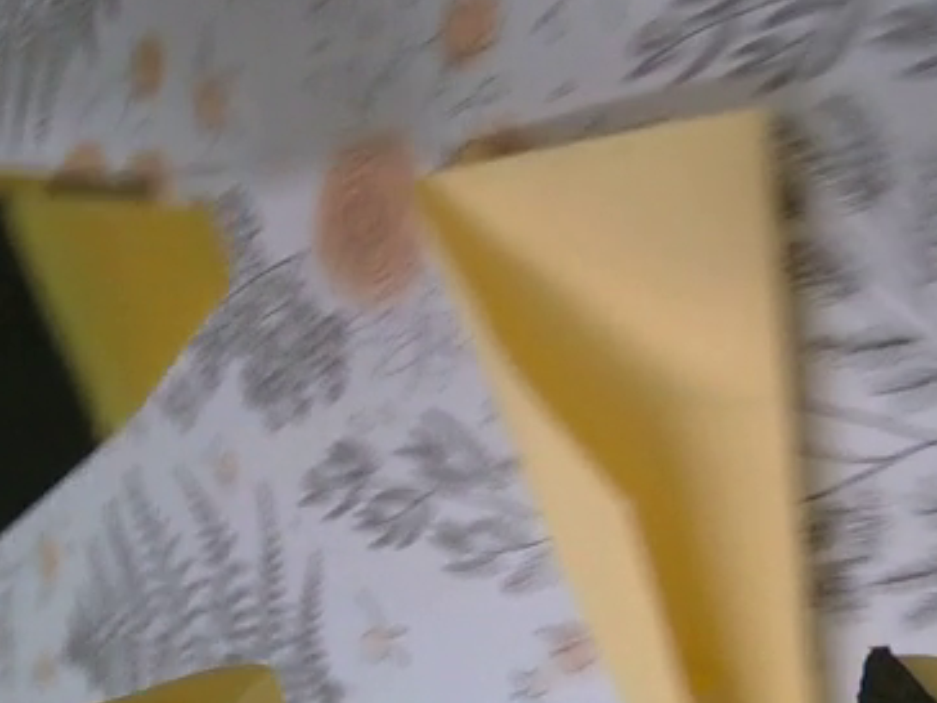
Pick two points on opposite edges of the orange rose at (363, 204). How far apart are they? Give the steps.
Actual span ≈ 4.0 cm
Edges: (359, 144), (372, 306)
Span in pixels = sqrt((372 - 359)^2 + (306 - 144)^2) = 163 px
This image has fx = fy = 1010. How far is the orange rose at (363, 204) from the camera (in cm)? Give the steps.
Distance = focal length * actual span / span in pixels = 1010 * 4.0 / 163 = 24.8 cm
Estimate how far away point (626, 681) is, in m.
0.20
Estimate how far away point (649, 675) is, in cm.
19.2
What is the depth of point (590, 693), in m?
0.21
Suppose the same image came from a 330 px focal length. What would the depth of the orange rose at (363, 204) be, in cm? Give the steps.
Distance = focal length * actual span / span in pixels = 330 * 4.0 / 163 = 8.1 cm
